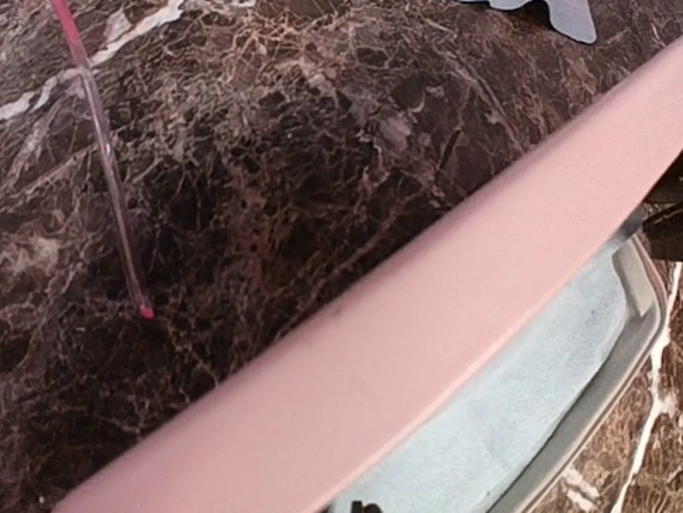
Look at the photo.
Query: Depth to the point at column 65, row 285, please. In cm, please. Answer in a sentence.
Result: Seen from the camera, the point at column 65, row 285 lies at a depth of 11.2 centimetres.
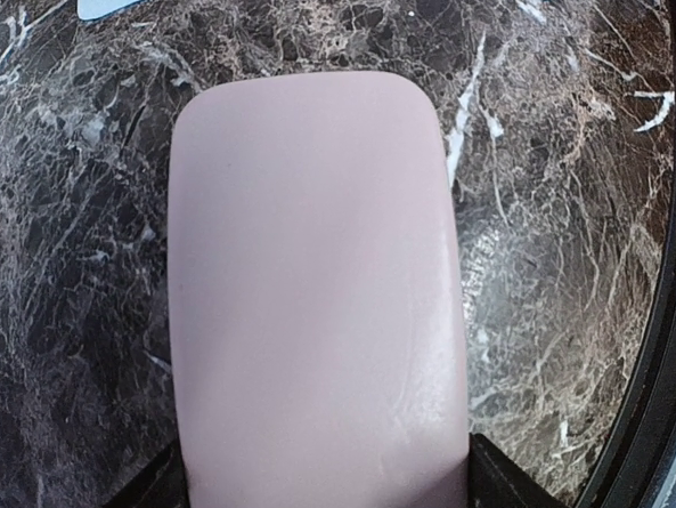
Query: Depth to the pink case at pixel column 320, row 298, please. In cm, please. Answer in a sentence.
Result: Seen from the camera, the pink case at pixel column 320, row 298 lies at a depth of 8.4 centimetres.
